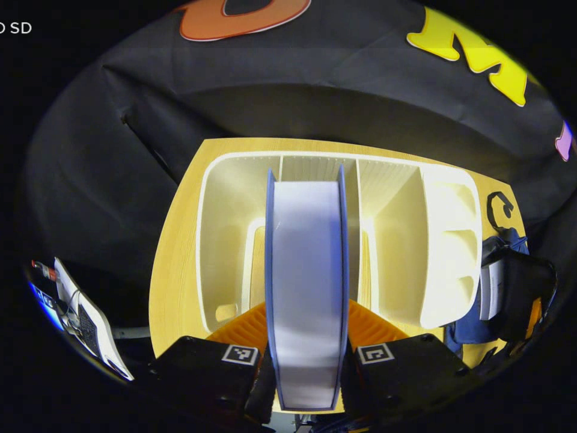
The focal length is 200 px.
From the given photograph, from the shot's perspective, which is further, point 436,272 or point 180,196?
point 180,196

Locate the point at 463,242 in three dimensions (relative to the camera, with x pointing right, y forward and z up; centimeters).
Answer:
(22.8, 17.4, -3.7)

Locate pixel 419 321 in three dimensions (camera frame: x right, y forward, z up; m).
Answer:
(0.153, 0.158, -0.145)

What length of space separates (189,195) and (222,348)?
1.312 feet

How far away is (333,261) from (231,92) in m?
0.409

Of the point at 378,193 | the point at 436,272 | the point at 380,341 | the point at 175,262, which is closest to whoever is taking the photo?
the point at 380,341

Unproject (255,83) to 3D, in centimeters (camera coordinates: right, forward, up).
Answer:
(-7.4, 28.6, 29.1)

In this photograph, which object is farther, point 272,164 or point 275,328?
point 272,164

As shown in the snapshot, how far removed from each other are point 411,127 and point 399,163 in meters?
0.257

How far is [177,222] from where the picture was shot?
1.234ft

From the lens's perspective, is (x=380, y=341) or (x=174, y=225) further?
(x=174, y=225)

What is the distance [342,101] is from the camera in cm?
30.2

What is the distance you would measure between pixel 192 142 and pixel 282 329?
583mm

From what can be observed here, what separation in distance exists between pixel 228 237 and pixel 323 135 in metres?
0.326

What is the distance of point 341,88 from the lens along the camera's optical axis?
10.75 inches

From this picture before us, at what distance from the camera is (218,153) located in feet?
1.395

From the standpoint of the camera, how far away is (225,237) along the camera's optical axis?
25.5cm

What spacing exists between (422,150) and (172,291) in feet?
2.277

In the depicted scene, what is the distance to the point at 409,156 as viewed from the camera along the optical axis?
405mm

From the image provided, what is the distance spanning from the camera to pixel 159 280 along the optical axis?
328 millimetres

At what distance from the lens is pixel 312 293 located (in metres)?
0.092

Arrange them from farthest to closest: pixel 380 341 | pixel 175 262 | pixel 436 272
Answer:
1. pixel 175 262
2. pixel 436 272
3. pixel 380 341

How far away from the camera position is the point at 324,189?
0.104 meters
